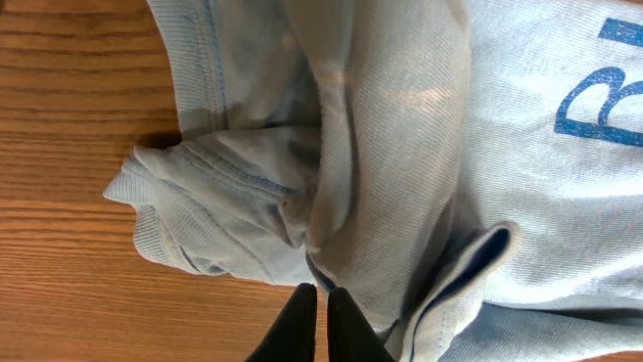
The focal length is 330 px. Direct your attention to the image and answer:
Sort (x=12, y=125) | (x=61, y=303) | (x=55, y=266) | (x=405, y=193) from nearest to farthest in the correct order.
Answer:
(x=405, y=193)
(x=12, y=125)
(x=55, y=266)
(x=61, y=303)

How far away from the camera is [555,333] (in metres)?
0.147

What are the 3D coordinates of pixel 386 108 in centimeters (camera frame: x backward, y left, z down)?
(-8.6, -1.7, -1.9)

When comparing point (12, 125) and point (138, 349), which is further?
point (138, 349)

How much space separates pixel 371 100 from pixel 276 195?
2.54 inches

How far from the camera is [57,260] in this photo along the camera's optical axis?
0.650 feet

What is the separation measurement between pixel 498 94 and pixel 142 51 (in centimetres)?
13.4

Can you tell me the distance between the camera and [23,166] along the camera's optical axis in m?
0.160

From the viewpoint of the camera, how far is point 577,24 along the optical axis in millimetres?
108

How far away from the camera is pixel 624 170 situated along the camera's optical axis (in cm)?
12.7

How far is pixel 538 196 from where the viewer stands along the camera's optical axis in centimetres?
13.4

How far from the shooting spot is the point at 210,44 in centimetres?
12.2

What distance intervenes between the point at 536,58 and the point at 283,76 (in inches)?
3.49

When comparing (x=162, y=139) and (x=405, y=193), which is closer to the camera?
(x=405, y=193)

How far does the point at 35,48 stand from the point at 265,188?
10.3 cm

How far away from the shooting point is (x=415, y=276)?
0.346 ft

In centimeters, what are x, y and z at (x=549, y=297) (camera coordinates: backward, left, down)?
(-14.6, -10.2, 5.2)

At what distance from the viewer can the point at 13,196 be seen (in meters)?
0.172

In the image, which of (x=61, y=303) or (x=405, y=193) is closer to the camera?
(x=405, y=193)

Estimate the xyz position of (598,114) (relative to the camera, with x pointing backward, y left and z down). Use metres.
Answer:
(-0.122, -0.103, -0.025)

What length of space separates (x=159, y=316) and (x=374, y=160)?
0.673 feet

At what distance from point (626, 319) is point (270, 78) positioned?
0.191 metres

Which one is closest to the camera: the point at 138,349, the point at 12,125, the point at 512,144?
the point at 512,144
